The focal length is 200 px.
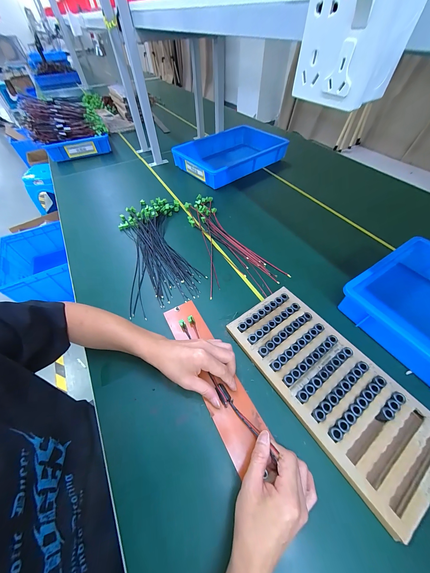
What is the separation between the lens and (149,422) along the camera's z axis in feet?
1.164

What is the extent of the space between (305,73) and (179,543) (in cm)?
59.2

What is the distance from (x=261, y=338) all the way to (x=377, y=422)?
22.1cm

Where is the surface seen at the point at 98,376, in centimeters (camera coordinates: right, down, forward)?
(-22.1, 17.0, 38.4)

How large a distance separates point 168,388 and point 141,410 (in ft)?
0.183

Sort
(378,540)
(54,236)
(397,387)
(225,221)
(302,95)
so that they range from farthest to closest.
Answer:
(54,236) → (225,221) → (397,387) → (378,540) → (302,95)

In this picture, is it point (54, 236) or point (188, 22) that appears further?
point (54, 236)

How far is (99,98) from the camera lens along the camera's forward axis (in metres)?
1.246

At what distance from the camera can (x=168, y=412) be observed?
1.187 ft

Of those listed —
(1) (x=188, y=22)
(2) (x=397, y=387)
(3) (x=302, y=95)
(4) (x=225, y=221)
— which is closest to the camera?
(3) (x=302, y=95)

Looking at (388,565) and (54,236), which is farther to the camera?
(54,236)

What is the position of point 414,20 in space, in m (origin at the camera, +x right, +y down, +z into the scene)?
(0.169, -0.225, 0.172)

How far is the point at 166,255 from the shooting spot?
0.575 meters

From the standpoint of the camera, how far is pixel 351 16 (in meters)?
0.175

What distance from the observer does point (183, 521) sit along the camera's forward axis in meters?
0.278

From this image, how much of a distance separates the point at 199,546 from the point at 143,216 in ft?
2.369

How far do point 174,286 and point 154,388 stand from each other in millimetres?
236

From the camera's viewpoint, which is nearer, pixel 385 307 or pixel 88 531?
pixel 88 531

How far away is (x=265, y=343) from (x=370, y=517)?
0.264 meters

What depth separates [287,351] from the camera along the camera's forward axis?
0.383m

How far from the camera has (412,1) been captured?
0.526ft

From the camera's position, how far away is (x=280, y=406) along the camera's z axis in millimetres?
354

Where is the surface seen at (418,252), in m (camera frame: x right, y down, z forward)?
(0.491, -0.082, 0.489)
